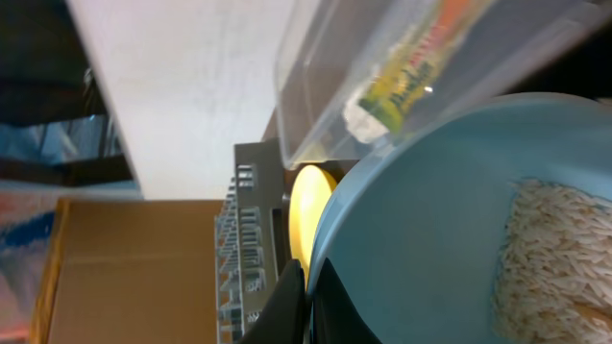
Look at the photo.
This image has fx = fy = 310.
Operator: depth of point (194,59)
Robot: 57.0 centimetres
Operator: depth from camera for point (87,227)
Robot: 114.6 centimetres
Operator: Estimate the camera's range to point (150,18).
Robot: 48.5 centimetres
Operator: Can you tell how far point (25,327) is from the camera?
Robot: 99.5 centimetres
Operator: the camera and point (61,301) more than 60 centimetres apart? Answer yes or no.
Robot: yes
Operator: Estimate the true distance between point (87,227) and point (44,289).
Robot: 23.3 centimetres
